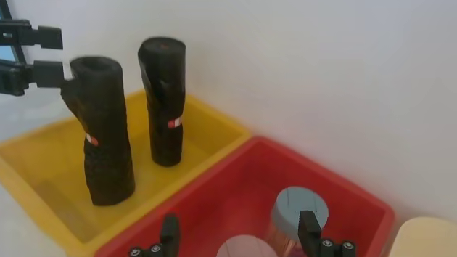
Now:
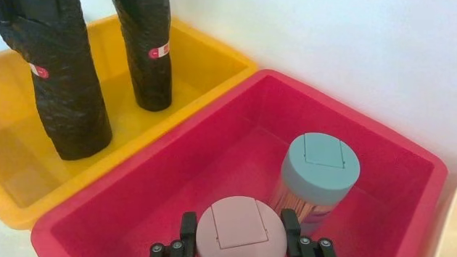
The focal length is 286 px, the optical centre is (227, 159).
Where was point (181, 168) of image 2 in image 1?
[193, 214]
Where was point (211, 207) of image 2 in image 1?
[225, 243]
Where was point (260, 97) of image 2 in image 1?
[253, 157]
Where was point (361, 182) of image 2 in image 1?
[334, 225]
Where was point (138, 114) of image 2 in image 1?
[153, 168]
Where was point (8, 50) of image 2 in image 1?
[59, 121]
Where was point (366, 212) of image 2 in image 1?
hidden
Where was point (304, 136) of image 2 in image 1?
[287, 189]
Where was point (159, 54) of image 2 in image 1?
[175, 125]
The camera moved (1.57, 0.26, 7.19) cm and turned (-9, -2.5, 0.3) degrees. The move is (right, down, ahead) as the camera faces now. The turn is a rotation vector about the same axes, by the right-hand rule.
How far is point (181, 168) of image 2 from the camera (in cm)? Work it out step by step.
Same point in image 1: (193, 214)
Lens distortion: small
Corrected for the turn = (193, 214) rotated by (9, 2.5, -0.3) degrees = (206, 168)
Shift in x = 206 - 181 = 25 px
Pixels from centre = 206 - 227 = -21 px
Depth = (focal length * move right - pixels from centre * move ahead) / shift = (286 * 1.57 - (-21) * 7.19) / 25 = (449.02 - (-150.99)) / 25 = 600.01 / 25 = 24.0 cm
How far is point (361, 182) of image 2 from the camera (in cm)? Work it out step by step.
Same point in image 1: (334, 225)
Lens distortion: small
Corrected for the turn = (334, 225) rotated by (9, 2.5, -0.3) degrees = (346, 179)
Shift in x = 346 - 361 = -15 px
Pixels from centre = 346 - 227 = 119 px
Depth = (focal length * move right - pixels from centre * move ahead) / shift = (286 * 1.57 - 119 * 7.19) / (-15) = (449.02 - 855.61) / (-15) = -406.59 / (-15) = 27.1 cm
